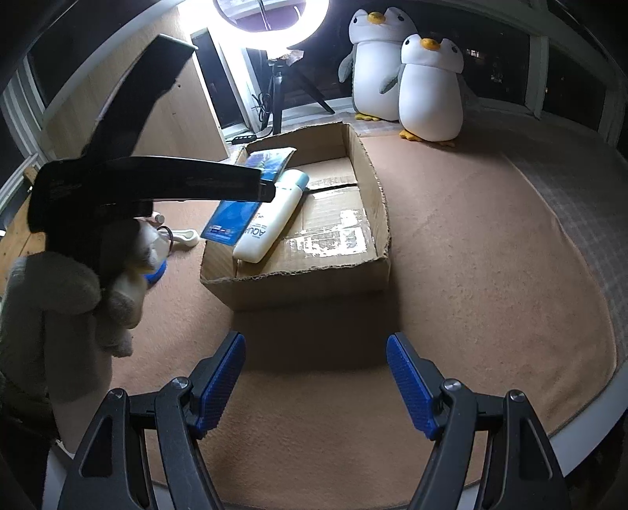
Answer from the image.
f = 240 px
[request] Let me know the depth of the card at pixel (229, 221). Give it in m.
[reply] approximately 0.20 metres
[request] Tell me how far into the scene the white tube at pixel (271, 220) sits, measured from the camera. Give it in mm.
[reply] approximately 270 millimetres
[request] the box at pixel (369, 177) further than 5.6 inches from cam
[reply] yes
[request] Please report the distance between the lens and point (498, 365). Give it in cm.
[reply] approximately 16 centimetres
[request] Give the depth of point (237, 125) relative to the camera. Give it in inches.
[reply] approximately 21 inches
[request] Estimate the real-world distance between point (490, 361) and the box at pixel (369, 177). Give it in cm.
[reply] approximately 23 centimetres
